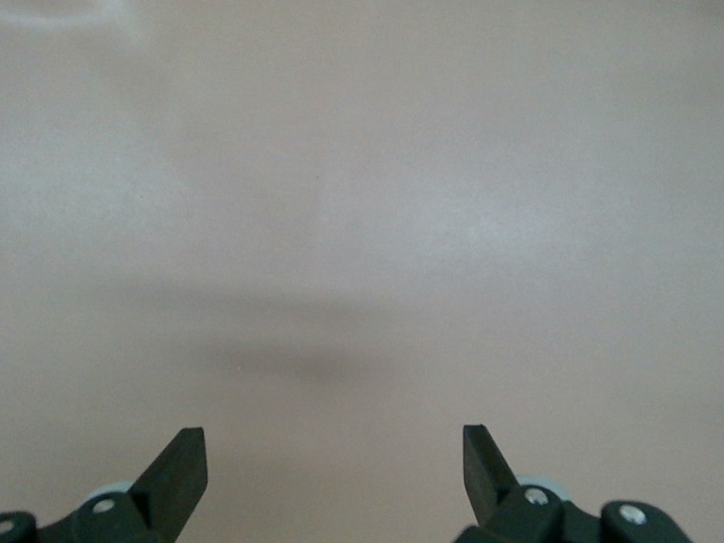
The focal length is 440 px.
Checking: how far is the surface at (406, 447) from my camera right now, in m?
The camera is 0.573 metres from the surface at (406, 447).
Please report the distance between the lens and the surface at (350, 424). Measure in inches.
22.9 inches, roughly.
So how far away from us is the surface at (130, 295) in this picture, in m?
0.592 metres or so.
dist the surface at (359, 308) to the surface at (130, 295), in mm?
312 millimetres or so.
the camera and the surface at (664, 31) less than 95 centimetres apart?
yes
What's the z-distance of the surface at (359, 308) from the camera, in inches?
Close to 22.7 inches.
